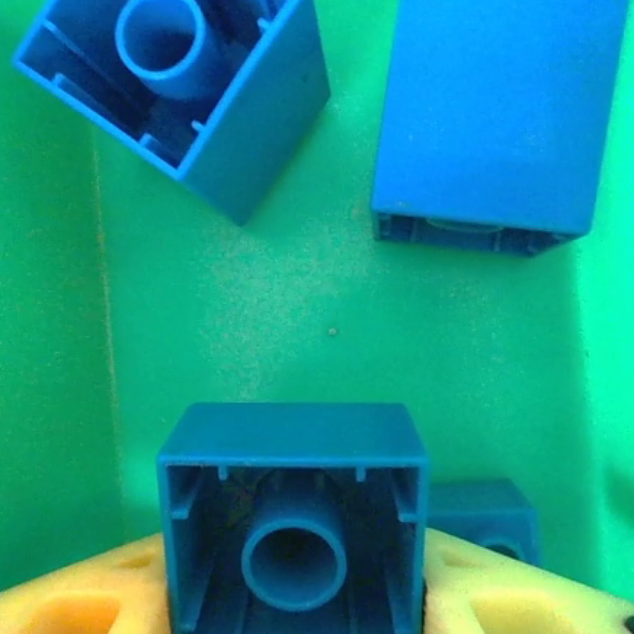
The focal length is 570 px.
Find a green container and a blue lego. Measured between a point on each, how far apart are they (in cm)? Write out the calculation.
Green container: at (18, 265), depth ~ 11.3 cm
Blue lego: at (295, 500), depth ~ 7.8 cm
Gap across the image ~ 6.6 cm
Depth gap = 11.3 - 7.8 = 3.5 cm
Straight-line distance = sqrt(gap across the image**2 + depth gap**2) = sqrt(6.6**2 + 3.5**2) = 7.5 cm
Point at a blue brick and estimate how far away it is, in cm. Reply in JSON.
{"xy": [486, 512], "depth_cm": 11.2}
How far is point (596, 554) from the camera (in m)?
0.122
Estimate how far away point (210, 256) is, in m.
0.133
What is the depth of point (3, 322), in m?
0.108
